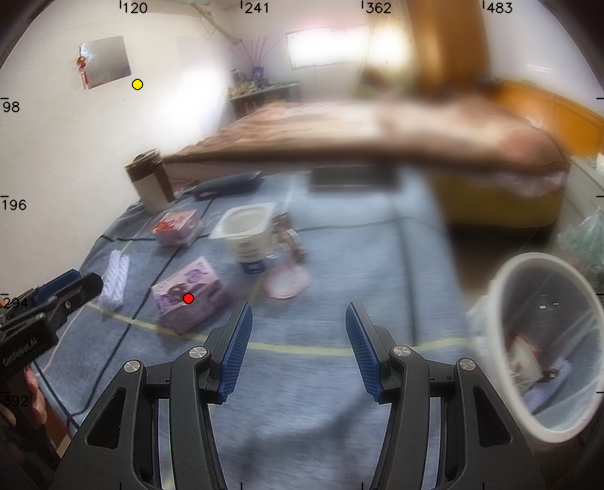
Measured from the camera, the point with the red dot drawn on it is 0.199 m away.
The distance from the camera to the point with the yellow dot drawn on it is 1.016 m.
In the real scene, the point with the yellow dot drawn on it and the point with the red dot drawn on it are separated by 1.772 m, point to point.
